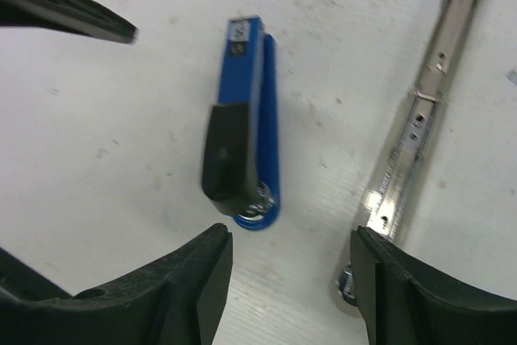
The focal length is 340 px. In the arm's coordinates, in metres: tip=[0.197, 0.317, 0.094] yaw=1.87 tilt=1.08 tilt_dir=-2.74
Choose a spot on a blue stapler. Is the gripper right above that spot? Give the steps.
Blue stapler: at (240, 158)
Spot straight below the gripper: (318, 240)
Gap right in the image: about -0.035 m
Gap up in the image: about 0.043 m
Image right, in the arm's axes = (cos(yaw), sin(yaw)) = (cos(1.87), sin(1.87)) = (-0.295, 0.956)
Image up, in the arm's axes = (-sin(yaw), cos(yaw)) = (-0.956, -0.295)
Move = gap right * image right + gap up * image up = -0.035 * (-0.295, 0.956) + 0.043 * (-0.956, -0.295) = (-0.031, -0.046) m
Goal = tip + move = (0.197, 0.317) + (-0.031, -0.046) = (0.166, 0.271) m
Length of the move = sqrt((-0.031)^2 + (-0.046)^2) = 0.055 m
Lined up (within 0.02 m)? 0.055 >= 0.02, so no
